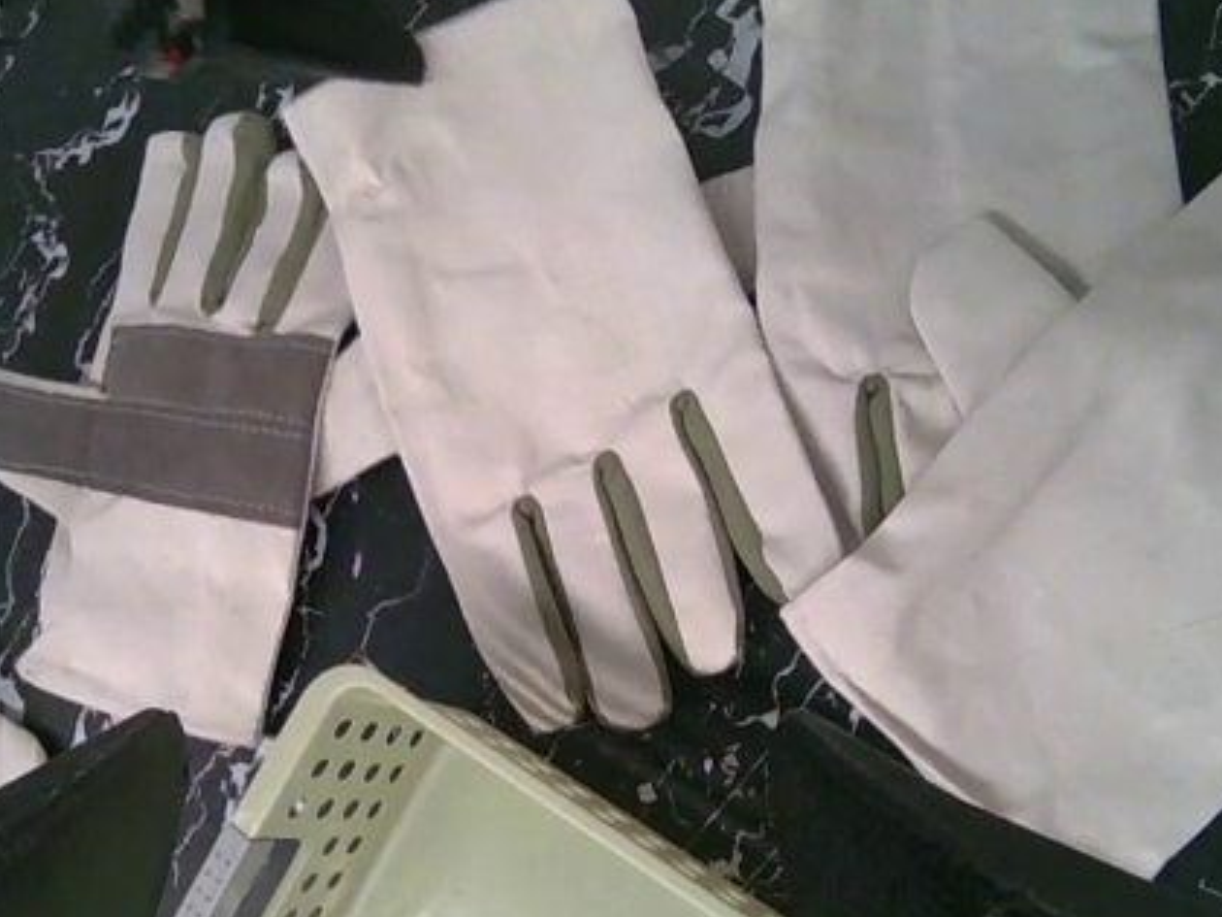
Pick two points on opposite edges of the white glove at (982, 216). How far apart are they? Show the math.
Physical size ≈ 12.7 cm
Edge pixels: (757, 239), (1177, 197)
Size in the image = √((1177 − 757)² + (239 − 197)²) = 422 px
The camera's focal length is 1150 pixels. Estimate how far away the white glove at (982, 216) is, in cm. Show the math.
Distance = focal length × physical size ÷ size in the image = 1150 × 12.7 ÷ 422 = 34.6 cm
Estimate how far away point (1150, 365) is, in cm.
32.8
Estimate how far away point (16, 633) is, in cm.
50.7
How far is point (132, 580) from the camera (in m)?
0.470
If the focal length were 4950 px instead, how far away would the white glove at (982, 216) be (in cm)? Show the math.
Distance = focal length × physical size ÷ size in the image = 4950 × 12.7 ÷ 422 = 149.0 cm
